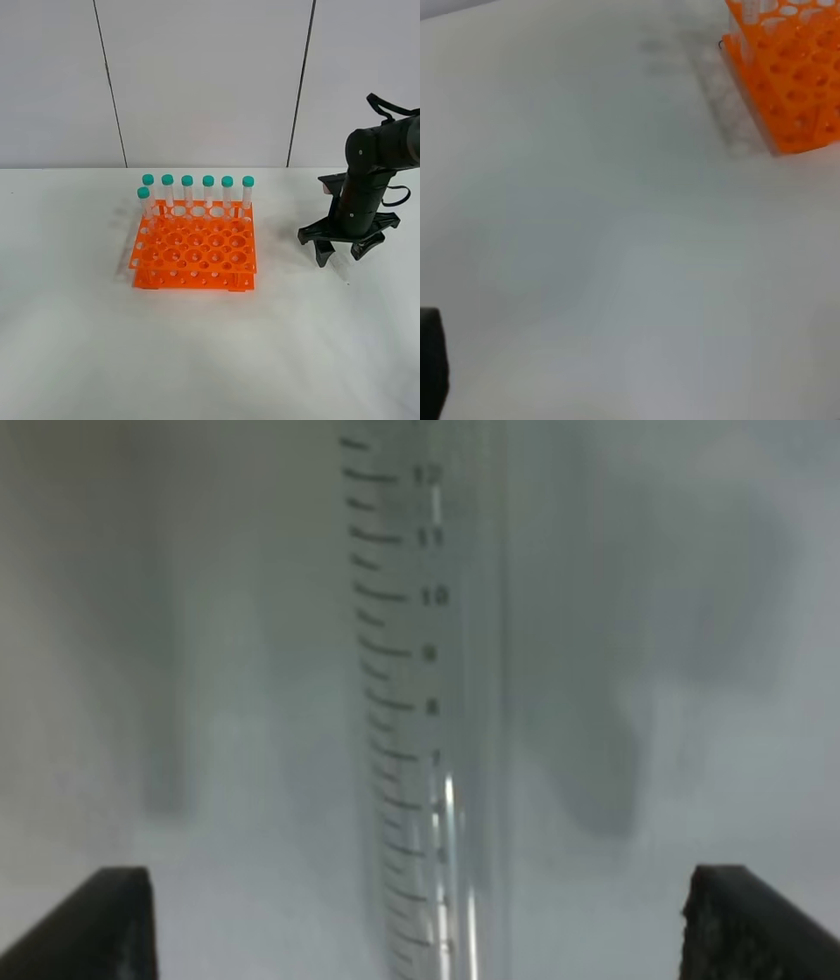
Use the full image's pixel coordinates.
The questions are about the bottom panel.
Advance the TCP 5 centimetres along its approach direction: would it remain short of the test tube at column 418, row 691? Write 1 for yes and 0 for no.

0

